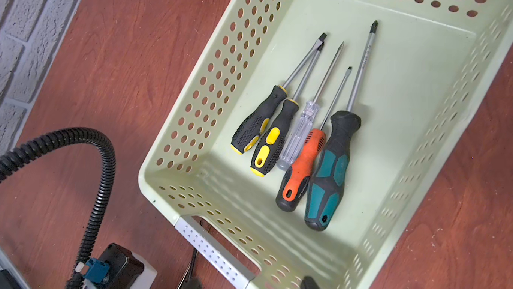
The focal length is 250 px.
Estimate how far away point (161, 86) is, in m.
0.375
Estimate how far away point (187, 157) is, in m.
0.290
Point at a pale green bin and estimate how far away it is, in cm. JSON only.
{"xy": [512, 25], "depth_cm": 15.9}
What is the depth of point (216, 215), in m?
0.264
